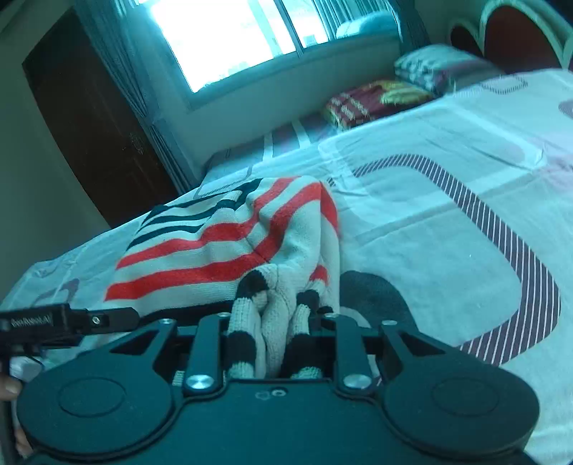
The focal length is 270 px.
[request] From the camera, how far is the surface at (302, 84) (m)?
[reply] approximately 1.53 metres
[request] So how far away from us is the surface at (54, 244) in this picture (m)?
[reply] approximately 1.43 metres
[request] Estimate the distance between the camera and the surface at (144, 138). In m, please.
[reply] approximately 1.62 metres
[request] distance camera the surface at (342, 258)
In m, please.
[reply] approximately 0.20 metres
[request] Please identify which of the surface at (250, 169) and the surface at (234, 140) is nearest the camera.
[reply] the surface at (250, 169)
[request] What's the camera depth reading for the surface at (376, 101) (m)?
[reply] approximately 1.07 metres
[request] Please compute the straight-line distance between the surface at (302, 84) and the surface at (376, 101). In m, please.
[reply] approximately 0.67 metres
[request] The surface at (250, 169) and the surface at (144, 138): distance (m)?
[reply] approximately 1.63 metres
